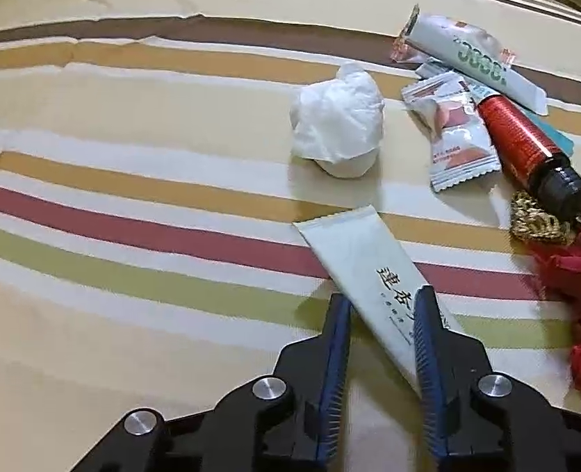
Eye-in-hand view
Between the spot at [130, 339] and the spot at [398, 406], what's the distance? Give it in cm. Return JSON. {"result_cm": 8.9}
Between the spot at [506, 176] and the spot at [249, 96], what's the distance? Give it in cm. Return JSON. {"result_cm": 13.1}
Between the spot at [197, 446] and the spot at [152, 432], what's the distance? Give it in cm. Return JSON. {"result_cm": 0.9}
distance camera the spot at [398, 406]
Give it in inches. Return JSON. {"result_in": 4.8}
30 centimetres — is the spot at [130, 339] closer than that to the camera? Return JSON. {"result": true}
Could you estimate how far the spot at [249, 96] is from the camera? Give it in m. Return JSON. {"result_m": 0.204}
